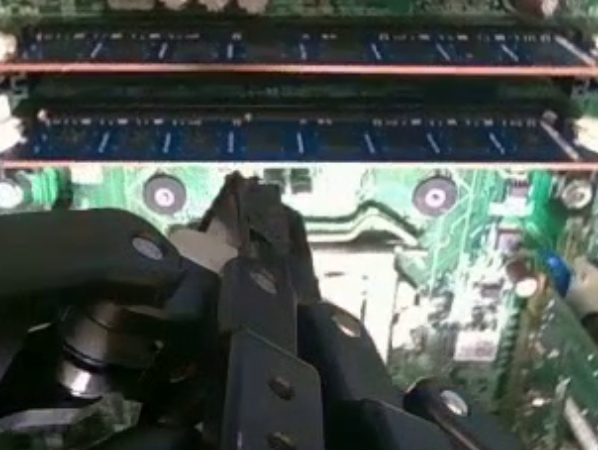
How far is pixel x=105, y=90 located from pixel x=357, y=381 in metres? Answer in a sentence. I get 0.115 meters.
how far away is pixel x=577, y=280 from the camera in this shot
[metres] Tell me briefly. 0.211 meters or so.
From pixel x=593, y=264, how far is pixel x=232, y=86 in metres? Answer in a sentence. I'd say 0.102 meters.
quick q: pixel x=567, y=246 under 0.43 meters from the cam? yes
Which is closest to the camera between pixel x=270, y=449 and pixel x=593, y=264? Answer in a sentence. Pixel x=270, y=449 sits closer.
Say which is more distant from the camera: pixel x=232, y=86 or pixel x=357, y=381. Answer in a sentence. Pixel x=232, y=86 sits farther back.
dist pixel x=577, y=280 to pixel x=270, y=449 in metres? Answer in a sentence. I'd say 0.152 meters.
